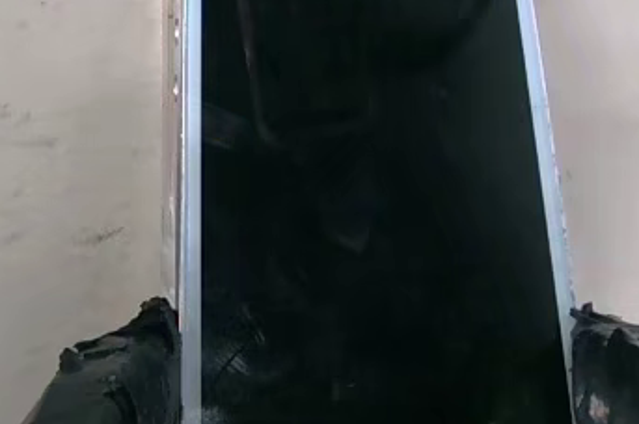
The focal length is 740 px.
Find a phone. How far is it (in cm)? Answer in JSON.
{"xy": [377, 240], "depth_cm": 10.2}
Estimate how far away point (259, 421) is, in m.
0.095
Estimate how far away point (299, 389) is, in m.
0.096
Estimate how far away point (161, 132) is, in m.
0.133
